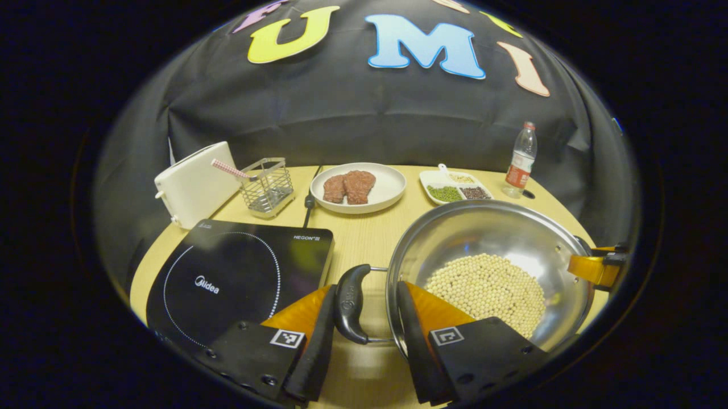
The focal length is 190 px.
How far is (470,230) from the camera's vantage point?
22.3cm

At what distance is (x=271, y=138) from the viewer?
51.8cm

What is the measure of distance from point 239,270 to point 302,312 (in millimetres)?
135

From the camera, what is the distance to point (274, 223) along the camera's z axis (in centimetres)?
35.6

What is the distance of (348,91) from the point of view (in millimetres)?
422

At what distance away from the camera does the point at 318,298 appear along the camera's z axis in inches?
4.58

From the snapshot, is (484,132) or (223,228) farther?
(484,132)

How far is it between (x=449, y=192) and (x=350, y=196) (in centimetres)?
22.8

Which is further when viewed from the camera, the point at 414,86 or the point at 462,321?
the point at 414,86

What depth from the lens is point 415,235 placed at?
183 millimetres

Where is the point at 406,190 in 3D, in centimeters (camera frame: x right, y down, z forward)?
(10.3, -4.7, 43.4)

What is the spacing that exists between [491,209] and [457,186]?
209 millimetres

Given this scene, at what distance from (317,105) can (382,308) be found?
57.5cm

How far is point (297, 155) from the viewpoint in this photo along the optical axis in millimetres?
562

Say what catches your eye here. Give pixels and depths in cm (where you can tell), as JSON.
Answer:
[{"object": "black induction cooktop", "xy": [227, 278], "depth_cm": 15.7}, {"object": "wire basket", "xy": [267, 187]}, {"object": "steel pot", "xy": [489, 232], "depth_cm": 22.0}, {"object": "white toaster", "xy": [193, 181]}]

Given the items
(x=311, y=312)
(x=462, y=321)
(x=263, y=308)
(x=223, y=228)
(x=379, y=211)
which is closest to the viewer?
(x=462, y=321)

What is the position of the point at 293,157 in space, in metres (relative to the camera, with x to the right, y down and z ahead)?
(-0.241, -0.193, 0.565)

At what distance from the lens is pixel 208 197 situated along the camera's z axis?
342 millimetres
